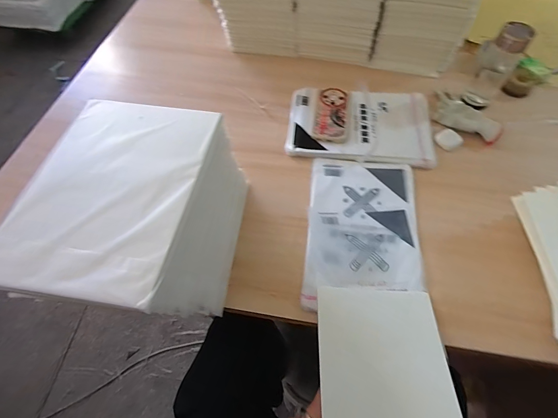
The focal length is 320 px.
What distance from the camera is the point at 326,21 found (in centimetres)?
76.1

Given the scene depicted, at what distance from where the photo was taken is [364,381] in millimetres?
458

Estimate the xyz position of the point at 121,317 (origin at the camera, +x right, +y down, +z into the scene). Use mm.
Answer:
(-630, 431, 1327)

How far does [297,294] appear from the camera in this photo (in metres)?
0.551

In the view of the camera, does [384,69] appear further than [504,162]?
Yes

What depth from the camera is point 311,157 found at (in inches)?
27.19

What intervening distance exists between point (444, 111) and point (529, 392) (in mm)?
812

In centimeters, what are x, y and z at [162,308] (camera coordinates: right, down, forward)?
(-11.7, 9.9, 33.0)

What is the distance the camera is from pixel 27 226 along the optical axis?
0.342 metres

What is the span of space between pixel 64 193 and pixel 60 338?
3.950ft

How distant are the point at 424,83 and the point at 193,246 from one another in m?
0.764

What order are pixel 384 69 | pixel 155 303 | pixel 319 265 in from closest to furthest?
1. pixel 155 303
2. pixel 319 265
3. pixel 384 69

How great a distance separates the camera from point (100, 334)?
128.4 cm

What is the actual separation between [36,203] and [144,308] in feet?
0.602

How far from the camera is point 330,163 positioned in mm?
682

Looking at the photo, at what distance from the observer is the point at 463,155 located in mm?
675

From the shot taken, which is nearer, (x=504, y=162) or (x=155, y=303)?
(x=155, y=303)

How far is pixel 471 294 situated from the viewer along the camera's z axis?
1.780 ft

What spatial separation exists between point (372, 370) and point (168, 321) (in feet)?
3.420

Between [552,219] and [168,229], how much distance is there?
58.0cm

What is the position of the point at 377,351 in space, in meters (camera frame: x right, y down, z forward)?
(0.147, 0.211, 0.481)

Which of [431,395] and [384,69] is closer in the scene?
[431,395]

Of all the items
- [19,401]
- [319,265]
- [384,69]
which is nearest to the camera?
[319,265]
